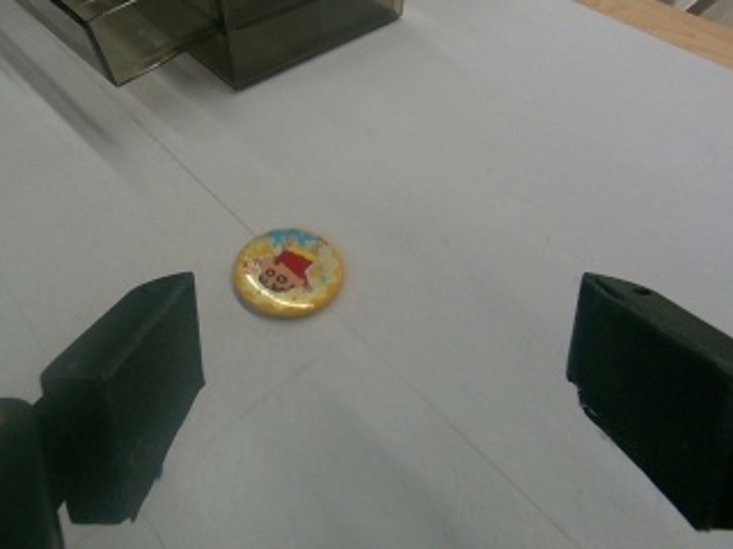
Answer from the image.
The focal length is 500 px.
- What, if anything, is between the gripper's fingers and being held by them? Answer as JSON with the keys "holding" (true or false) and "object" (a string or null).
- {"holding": false, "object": null}
- How far away does the spot at (713, 37) sit from the point where this was shot? Give it in metres. Roughly is fine.
- ~0.37 m.
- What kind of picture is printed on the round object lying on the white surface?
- A cartoon character's face
- Distance from camera: which is greater, the spot at (473, 277) or the spot at (131, 431)?
- The spot at (473, 277).
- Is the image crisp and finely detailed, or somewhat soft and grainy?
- Somewhat soft and grainy
- Is it the spot at (170, 287) or the badge located at (287, 273) that's closer to the camera?
- The spot at (170, 287).
